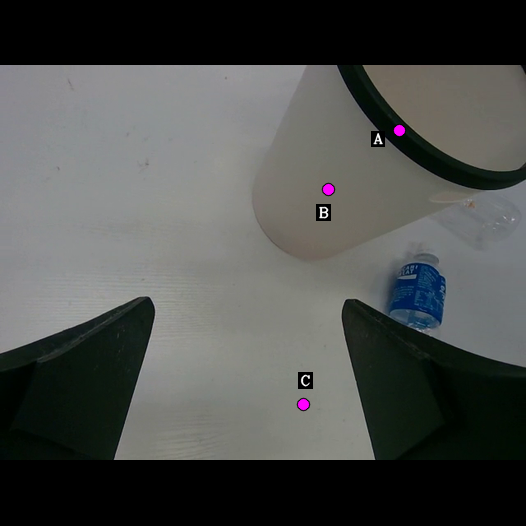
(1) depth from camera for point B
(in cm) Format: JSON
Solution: {"result_cm": 26.5}
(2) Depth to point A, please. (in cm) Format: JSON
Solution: {"result_cm": 18.5}
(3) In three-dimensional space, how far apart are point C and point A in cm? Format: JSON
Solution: {"result_cm": 30.2}
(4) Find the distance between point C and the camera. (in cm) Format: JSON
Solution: {"result_cm": 36.9}
